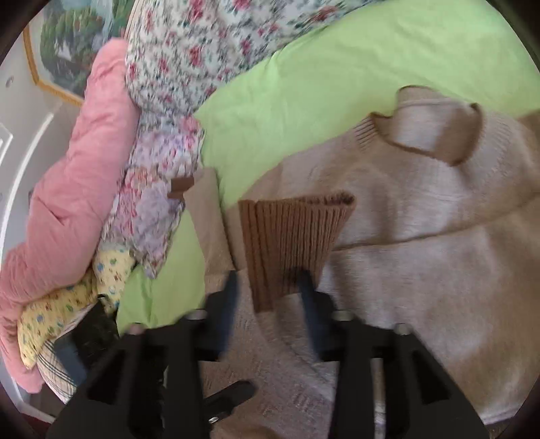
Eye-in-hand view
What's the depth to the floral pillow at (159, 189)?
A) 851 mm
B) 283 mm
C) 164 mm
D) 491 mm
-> D
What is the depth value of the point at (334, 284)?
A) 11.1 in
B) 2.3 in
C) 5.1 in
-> C
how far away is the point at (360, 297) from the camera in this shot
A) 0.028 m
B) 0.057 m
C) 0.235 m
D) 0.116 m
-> D
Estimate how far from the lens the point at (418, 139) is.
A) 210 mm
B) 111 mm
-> B
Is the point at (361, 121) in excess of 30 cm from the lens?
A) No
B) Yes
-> A
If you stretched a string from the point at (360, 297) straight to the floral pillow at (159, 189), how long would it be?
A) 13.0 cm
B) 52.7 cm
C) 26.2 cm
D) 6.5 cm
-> B
